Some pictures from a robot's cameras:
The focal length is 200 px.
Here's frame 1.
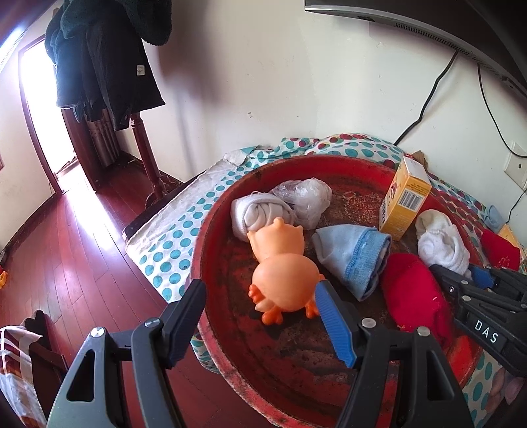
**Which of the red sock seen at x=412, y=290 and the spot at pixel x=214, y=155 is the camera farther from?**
the spot at pixel x=214, y=155

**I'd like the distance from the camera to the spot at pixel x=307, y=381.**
4.5 inches

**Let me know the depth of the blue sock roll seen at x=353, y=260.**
5.7 inches

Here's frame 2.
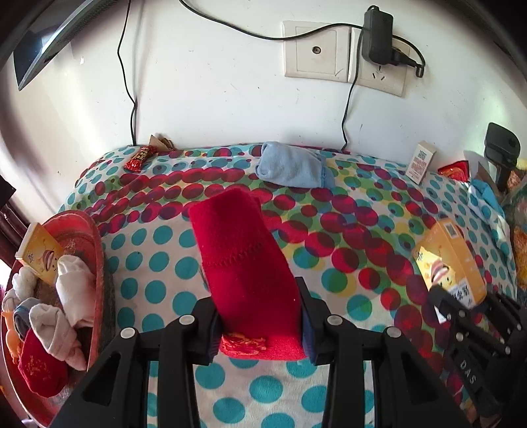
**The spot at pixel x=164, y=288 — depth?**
6.7 inches

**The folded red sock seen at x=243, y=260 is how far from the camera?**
3.2 inches

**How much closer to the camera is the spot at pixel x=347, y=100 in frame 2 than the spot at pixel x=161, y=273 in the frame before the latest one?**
5.0 inches

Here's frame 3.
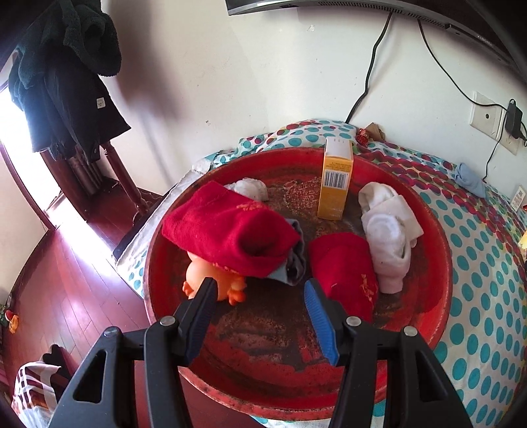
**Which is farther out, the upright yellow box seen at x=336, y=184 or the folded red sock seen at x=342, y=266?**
the upright yellow box

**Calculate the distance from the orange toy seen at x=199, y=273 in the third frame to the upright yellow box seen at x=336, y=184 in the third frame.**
6.2 inches

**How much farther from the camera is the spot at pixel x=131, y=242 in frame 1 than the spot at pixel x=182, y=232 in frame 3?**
10.1 inches

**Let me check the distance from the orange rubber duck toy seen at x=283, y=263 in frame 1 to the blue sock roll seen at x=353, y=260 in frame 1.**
2.2 inches

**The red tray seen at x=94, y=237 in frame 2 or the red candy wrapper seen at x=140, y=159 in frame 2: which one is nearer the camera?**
the red tray

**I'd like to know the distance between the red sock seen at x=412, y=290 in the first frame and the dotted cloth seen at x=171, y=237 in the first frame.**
16.9 inches

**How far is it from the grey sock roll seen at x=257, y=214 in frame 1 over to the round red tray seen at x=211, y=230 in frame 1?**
1.7 inches

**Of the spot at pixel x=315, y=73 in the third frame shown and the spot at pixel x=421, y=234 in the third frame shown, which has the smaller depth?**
the spot at pixel x=421, y=234 in the third frame shown

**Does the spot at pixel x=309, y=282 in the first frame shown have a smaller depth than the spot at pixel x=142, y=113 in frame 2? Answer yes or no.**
yes

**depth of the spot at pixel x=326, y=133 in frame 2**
10.8 inches

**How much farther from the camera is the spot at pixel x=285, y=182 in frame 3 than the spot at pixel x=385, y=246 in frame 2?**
4.5 inches

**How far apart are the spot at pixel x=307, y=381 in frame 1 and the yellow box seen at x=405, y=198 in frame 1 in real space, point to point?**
7.5 inches

